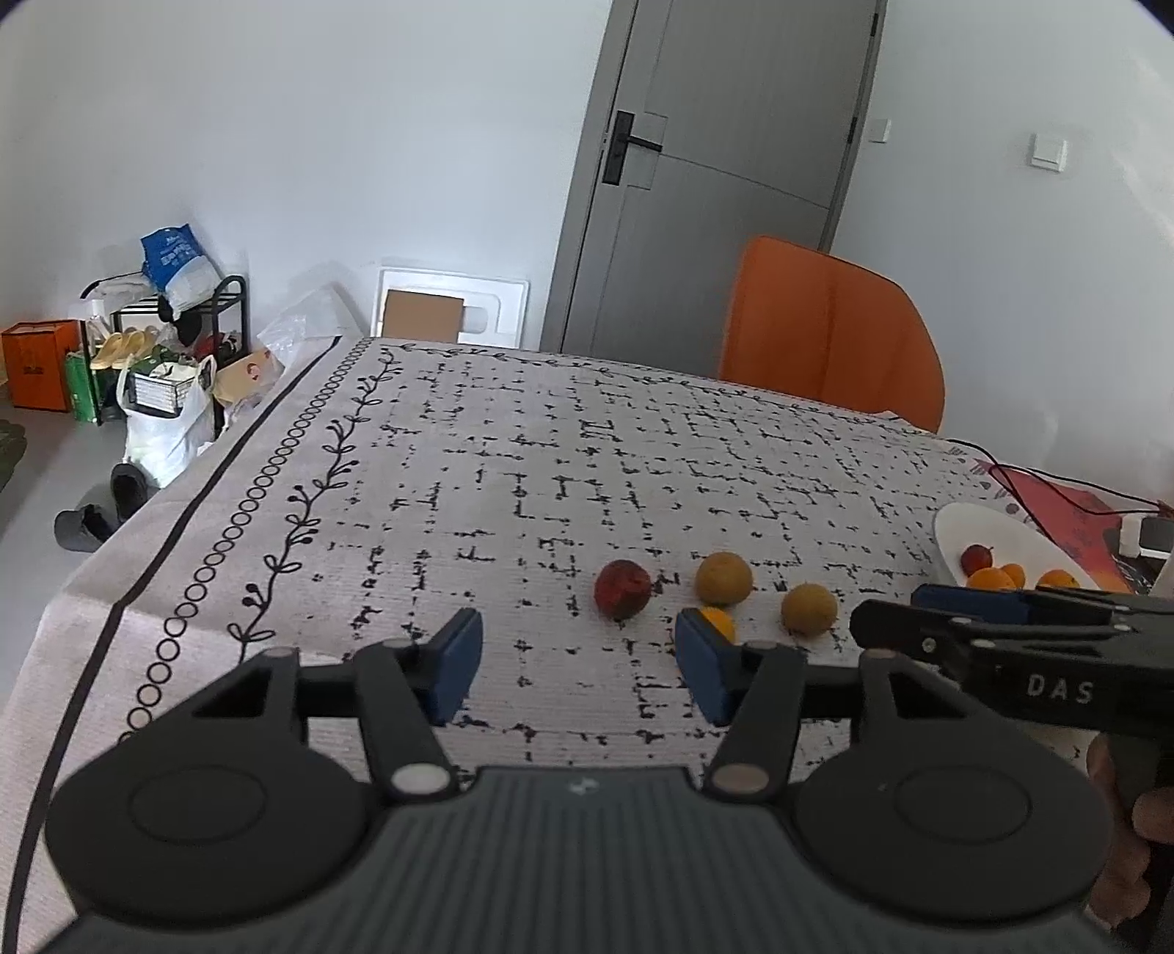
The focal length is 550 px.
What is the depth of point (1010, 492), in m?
0.464
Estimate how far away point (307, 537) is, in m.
0.229
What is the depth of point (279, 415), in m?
0.316
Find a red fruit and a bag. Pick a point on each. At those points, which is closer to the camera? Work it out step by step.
Red fruit: pixel (621, 584), depth ≈ 22.9 cm
Bag: pixel (161, 445), depth ≈ 120.1 cm
Comparison: 22.9 < 120.1
Closer to the camera: red fruit
